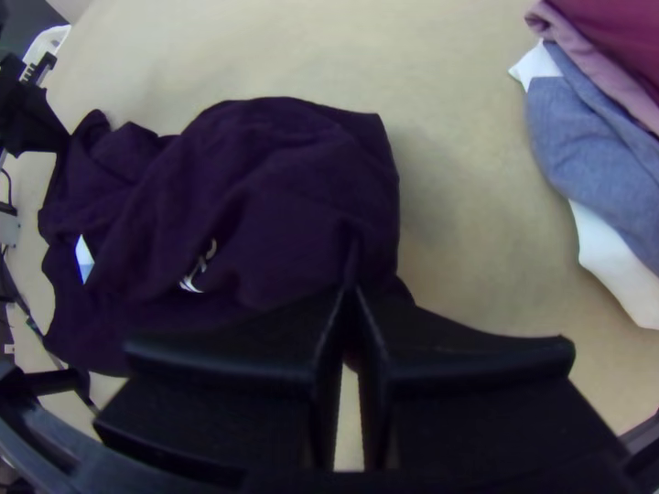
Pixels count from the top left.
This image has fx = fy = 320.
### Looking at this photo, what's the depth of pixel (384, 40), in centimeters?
It's 25.0 centimeters away.

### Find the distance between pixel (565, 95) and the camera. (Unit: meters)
0.163 meters or so.

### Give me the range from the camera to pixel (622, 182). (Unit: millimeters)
About 133 millimeters from the camera.

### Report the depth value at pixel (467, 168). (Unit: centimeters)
Pixel (467, 168) sits about 22.1 centimeters away.

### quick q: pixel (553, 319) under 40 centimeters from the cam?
yes

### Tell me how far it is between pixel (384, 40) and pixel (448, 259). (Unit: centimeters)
It comes to 21.2 centimeters.

